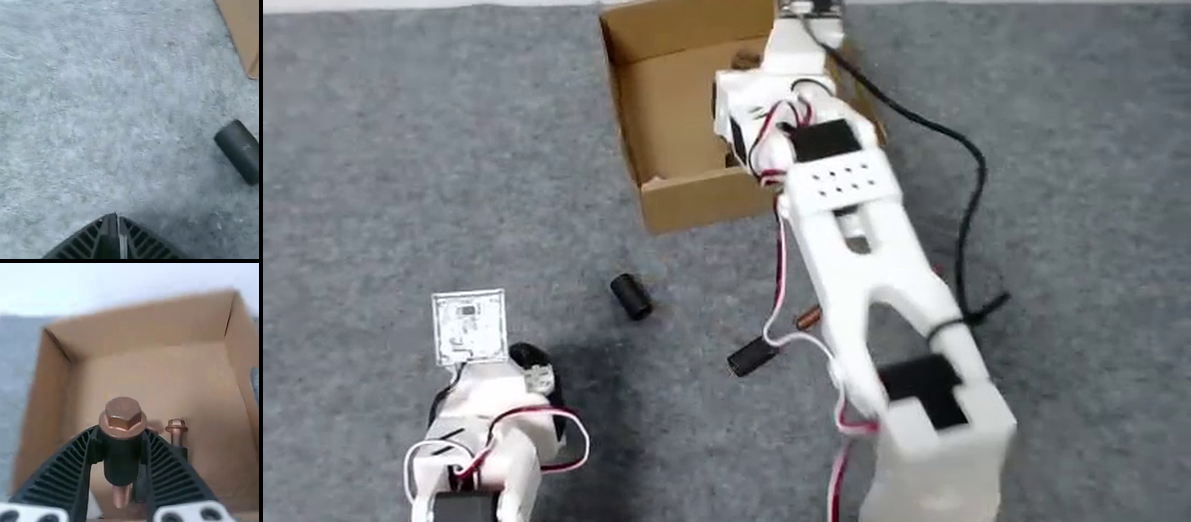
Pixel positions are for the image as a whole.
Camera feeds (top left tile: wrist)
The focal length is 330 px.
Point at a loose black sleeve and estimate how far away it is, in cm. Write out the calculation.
Position in the image: (245, 152)
Edges: (232, 163), (258, 141)
Apparent size = sqrt((258 - 232)^2 + (163 - 141)^2) = 34 px
Physical size: about 1.8 cm
Depth = focal length * physical size / apparent size = 330 * 1.8 / 34 = 17.5 cm
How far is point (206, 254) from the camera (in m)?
0.17
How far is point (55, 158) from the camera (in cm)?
18.7
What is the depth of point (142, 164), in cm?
18.8
